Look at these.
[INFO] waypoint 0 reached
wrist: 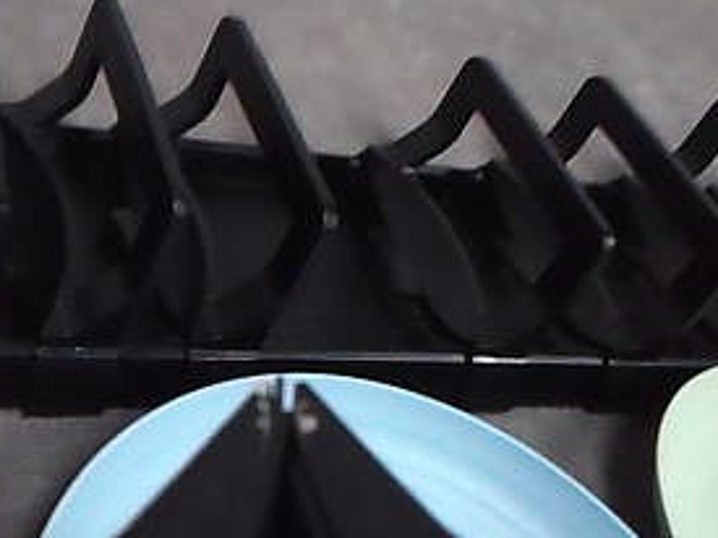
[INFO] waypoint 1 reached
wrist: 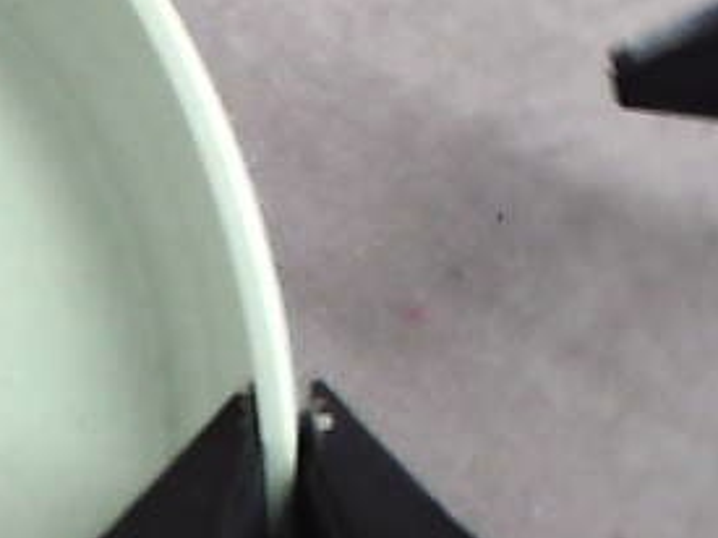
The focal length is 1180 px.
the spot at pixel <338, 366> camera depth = 0.532 meters
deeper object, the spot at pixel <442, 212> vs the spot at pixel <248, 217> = the spot at pixel <442, 212>
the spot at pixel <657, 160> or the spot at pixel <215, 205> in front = the spot at pixel <215, 205>
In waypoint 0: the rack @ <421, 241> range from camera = 0.440 meters
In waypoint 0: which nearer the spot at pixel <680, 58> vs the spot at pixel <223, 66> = the spot at pixel <223, 66>
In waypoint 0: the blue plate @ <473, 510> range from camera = 0.372 meters
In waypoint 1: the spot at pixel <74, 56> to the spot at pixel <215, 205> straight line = 0.035 meters
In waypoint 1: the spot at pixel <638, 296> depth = 0.597 meters
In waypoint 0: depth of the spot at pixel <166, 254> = 0.316 meters
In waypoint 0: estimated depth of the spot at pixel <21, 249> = 0.355 meters
